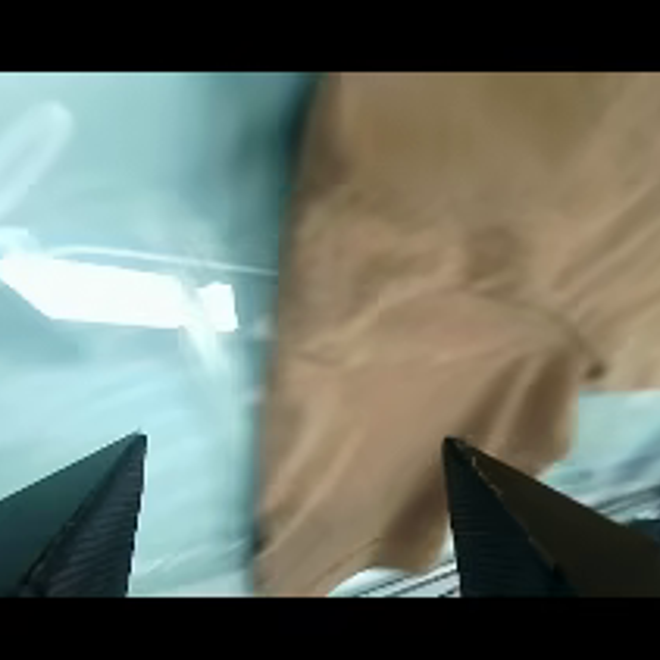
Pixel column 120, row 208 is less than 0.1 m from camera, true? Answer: No
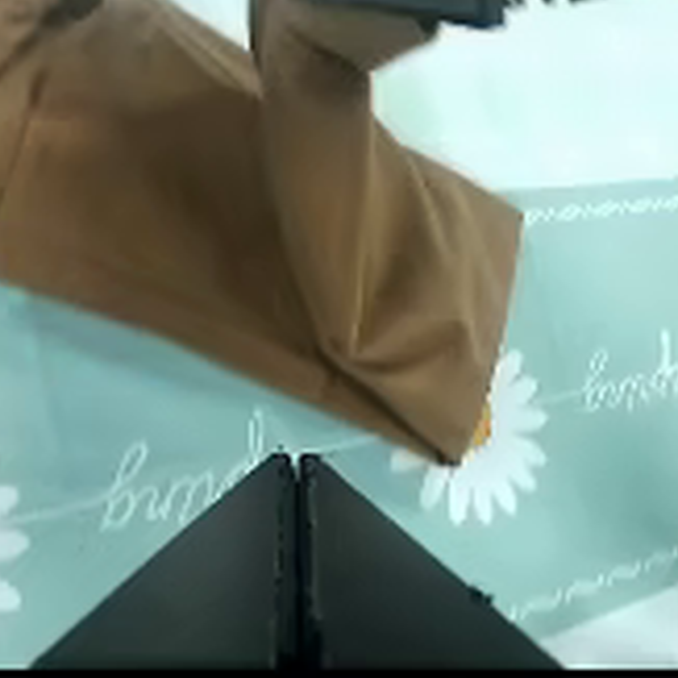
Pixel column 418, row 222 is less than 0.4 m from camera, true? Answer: No
